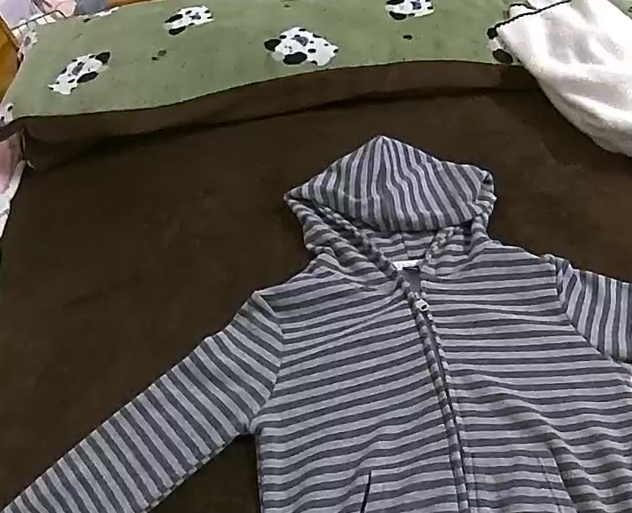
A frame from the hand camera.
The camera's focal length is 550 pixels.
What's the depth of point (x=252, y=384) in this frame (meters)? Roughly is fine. 0.61 meters.
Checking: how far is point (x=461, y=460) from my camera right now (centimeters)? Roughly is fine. 51 centimeters.
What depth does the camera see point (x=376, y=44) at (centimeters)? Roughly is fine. 92 centimeters.
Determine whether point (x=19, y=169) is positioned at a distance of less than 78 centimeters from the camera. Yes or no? No.
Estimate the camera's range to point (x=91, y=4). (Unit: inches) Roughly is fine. 58 inches.
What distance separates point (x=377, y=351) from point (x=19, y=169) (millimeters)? 814 millimeters.
